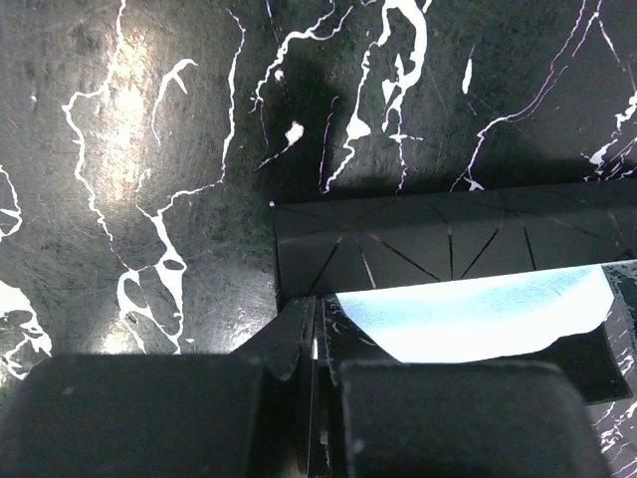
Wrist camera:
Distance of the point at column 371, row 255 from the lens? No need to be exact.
0.12 metres from the camera.

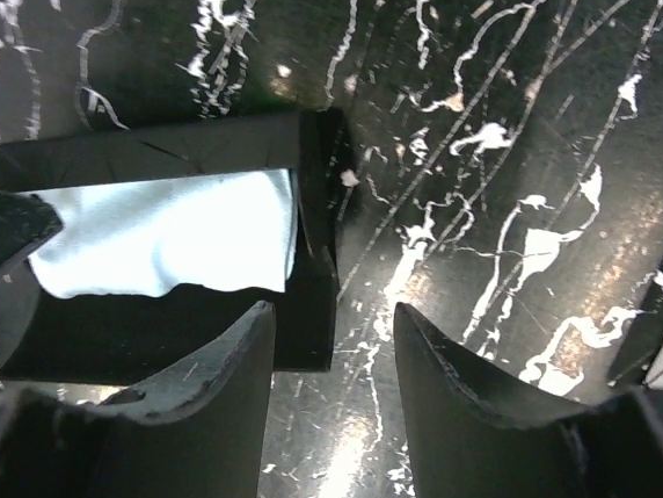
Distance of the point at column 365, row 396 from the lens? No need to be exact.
0.22 metres from the camera.

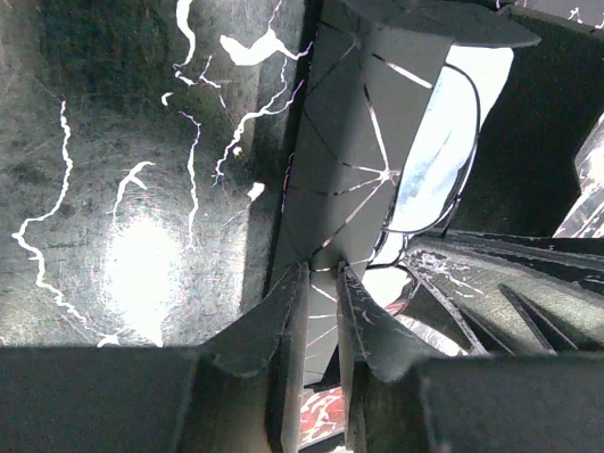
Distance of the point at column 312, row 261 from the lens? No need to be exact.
0.15 metres from the camera.

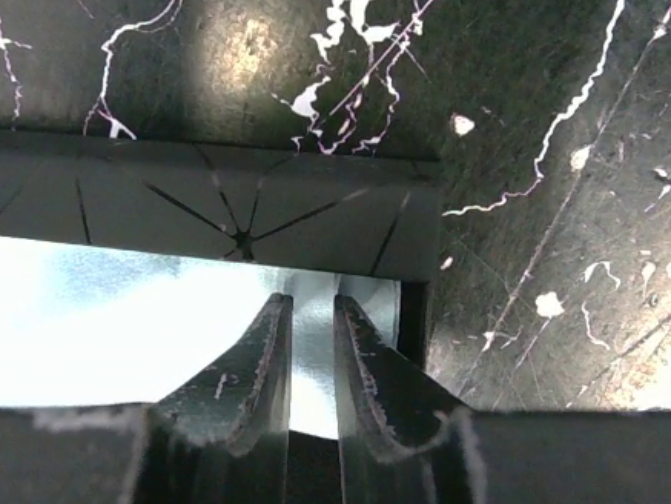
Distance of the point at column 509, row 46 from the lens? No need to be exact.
0.13 metres from the camera.

